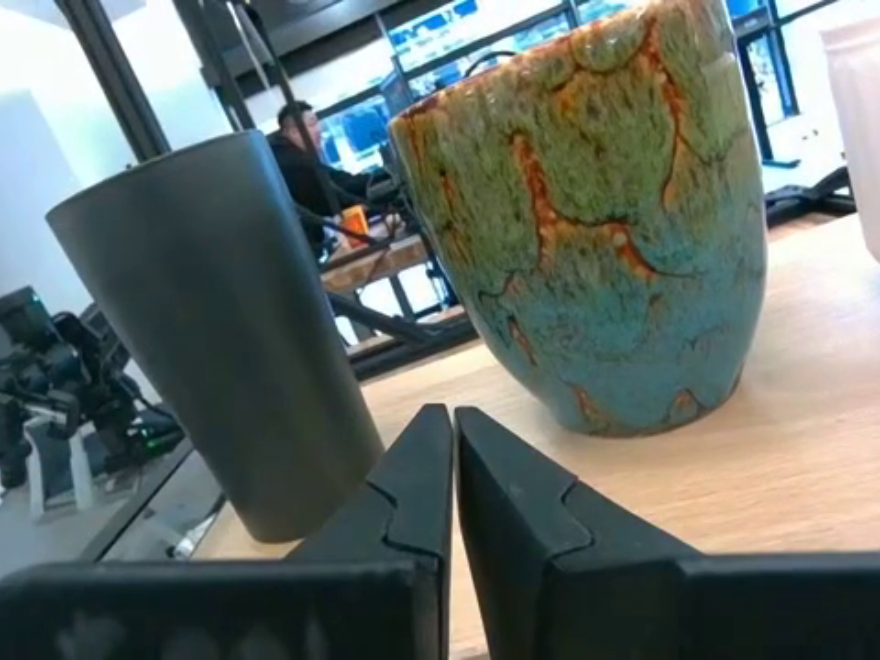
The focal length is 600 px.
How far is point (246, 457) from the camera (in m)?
0.200
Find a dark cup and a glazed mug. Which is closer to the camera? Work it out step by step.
Dark cup: pixel (220, 330), depth: about 18.5 cm
Glazed mug: pixel (594, 239), depth: about 14.9 cm
Comparison: 14.9 < 18.5
Closer to the camera: glazed mug
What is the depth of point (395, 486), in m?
0.074
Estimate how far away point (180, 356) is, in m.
0.187
